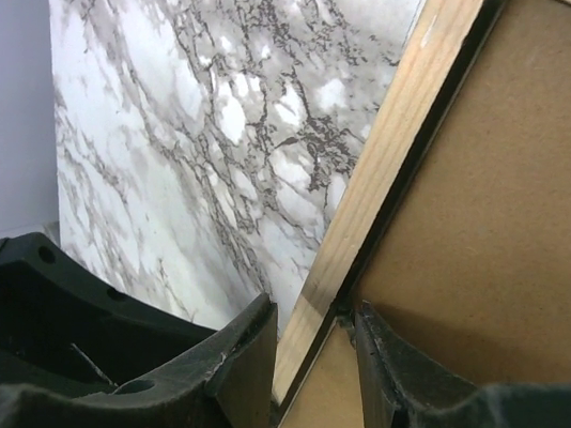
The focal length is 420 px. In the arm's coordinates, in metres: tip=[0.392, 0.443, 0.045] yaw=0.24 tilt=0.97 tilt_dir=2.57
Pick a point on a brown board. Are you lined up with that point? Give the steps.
Brown board: pixel (519, 264)
Where the gripper would land if it went straight down: (331, 306)
Offset right in the image ≈ 0.064 m
Offset up in the image ≈ 0.025 m
Image right, in the arm's axes = (cos(yaw), sin(yaw)) = (cos(0.24), sin(0.24)) = (0.971, 0.238)
Image up, in the arm's axes = (-sin(yaw), cos(yaw)) = (-0.238, 0.971)
Move = offset right × image right + offset up × image up = 0.064 × (0.971, 0.238) + 0.025 × (-0.238, 0.971) = (0.056, 0.040) m
Target = tip + move = (0.392, 0.443) + (0.056, 0.040) = (0.448, 0.483) m
Distance to move = √(0.056² + 0.040²) = 0.069 m
Lined up (within 0.02 m)? 0.069 ≥ 0.02, so no
